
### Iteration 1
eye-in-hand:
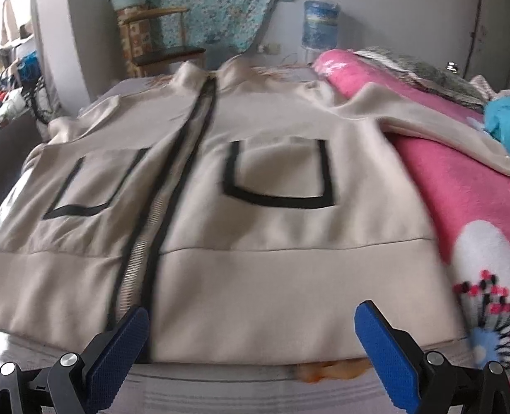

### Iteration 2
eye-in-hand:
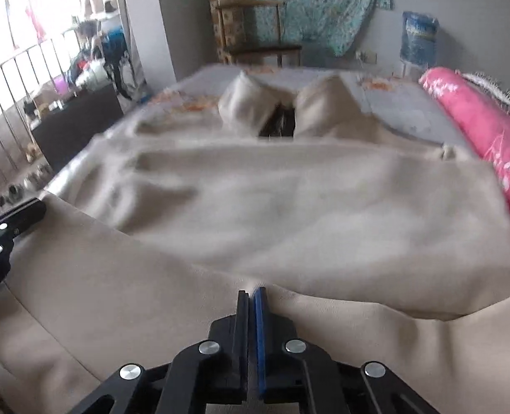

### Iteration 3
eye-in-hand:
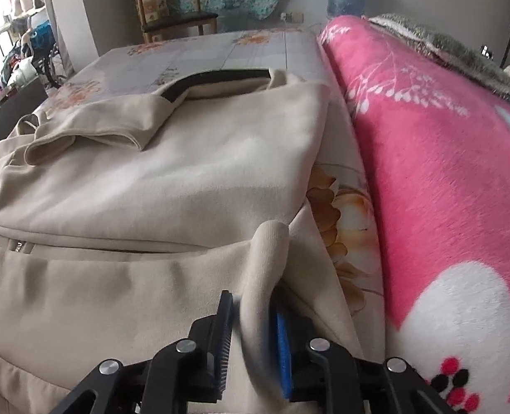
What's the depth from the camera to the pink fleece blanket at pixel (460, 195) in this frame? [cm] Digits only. 14.6
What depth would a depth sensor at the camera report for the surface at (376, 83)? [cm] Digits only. 27.4
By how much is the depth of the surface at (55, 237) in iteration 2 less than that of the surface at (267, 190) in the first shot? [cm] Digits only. 7.3
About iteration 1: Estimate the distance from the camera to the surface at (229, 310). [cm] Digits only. 16.5
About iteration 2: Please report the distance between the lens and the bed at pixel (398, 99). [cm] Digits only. 39.6
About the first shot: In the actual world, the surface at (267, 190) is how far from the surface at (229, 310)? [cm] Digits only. 11.2
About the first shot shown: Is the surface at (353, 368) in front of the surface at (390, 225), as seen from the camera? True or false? true
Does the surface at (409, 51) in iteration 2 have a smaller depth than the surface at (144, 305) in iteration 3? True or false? false
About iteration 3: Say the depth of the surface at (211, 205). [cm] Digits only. 15.1
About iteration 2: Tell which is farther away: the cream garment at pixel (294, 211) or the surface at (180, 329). cream garment at pixel (294, 211)
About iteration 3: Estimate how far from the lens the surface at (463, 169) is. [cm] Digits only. 16.3
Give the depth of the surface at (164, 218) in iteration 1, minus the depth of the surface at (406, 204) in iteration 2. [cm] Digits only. 3.7
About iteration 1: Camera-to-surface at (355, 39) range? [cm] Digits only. 166.0
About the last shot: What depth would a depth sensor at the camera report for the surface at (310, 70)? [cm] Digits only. 32.2
